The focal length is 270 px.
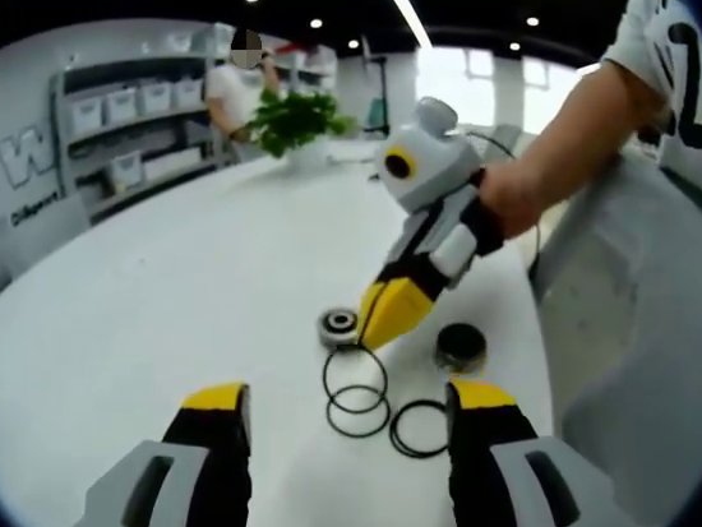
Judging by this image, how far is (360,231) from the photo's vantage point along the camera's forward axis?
1.393 ft

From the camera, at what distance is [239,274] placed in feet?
1.075

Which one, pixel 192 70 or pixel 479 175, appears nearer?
pixel 479 175

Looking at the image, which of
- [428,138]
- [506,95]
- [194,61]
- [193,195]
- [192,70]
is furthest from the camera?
[506,95]

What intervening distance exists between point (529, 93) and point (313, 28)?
3.880 meters

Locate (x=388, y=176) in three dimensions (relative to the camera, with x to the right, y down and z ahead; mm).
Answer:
(32, -73, 219)

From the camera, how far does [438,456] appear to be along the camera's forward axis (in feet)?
0.433

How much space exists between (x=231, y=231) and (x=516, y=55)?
5.379 m

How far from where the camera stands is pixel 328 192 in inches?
25.40

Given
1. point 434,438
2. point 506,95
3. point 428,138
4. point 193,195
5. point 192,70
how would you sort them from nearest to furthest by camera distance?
point 434,438 < point 428,138 < point 193,195 < point 192,70 < point 506,95

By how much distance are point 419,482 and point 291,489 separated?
0.075m

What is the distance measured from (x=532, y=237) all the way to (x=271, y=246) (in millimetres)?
432

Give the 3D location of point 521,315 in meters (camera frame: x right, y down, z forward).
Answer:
(0.175, 0.054, 0.236)

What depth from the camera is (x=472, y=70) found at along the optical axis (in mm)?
3453

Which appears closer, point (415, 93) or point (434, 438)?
point (434, 438)

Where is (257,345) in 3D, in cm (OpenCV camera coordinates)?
(-8.3, 7.3, 22.3)

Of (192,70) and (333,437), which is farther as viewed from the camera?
(192,70)

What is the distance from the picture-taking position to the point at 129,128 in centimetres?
154.3

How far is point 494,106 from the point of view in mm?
3581

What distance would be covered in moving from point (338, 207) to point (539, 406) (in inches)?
18.82

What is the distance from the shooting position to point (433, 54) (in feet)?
11.638

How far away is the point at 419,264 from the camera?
16.9cm

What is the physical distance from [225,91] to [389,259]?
169.0 centimetres
